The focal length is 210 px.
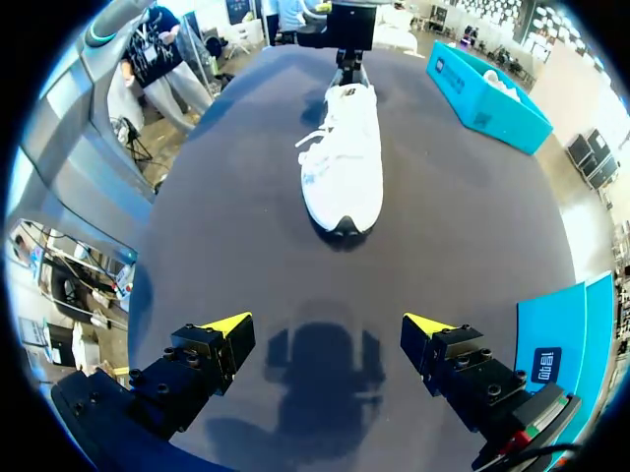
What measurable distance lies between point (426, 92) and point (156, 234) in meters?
0.708

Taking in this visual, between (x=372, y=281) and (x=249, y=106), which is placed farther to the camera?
(x=249, y=106)

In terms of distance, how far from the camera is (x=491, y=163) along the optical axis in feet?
1.062

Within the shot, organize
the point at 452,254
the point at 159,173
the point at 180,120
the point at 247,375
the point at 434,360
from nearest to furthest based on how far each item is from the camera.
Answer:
the point at 434,360 → the point at 247,375 → the point at 452,254 → the point at 180,120 → the point at 159,173

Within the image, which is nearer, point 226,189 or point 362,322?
point 362,322

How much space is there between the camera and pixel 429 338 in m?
0.075

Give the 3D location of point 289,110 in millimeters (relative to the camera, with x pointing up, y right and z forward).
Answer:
(271, -80, 361)

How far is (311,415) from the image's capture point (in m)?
0.180

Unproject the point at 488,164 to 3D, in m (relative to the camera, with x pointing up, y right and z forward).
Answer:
(0.165, 0.341, 0.322)

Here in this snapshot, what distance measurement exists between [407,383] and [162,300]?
35.0cm

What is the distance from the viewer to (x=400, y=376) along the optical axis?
19.8cm

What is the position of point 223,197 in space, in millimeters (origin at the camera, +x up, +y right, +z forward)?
(68, -160, 283)

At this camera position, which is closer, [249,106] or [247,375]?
[247,375]

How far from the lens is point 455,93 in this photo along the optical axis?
1.189 ft

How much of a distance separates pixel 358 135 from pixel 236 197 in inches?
7.61

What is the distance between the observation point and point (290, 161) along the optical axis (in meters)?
0.306

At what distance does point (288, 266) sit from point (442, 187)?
0.266 metres

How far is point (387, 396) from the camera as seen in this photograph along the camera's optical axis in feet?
0.618

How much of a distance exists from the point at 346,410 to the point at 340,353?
3.04 inches

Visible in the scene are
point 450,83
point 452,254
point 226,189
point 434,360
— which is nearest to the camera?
point 434,360

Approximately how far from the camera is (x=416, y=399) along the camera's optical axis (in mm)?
184

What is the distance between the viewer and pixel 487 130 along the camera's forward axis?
0.348 m

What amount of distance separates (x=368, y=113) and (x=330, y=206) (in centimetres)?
13.8
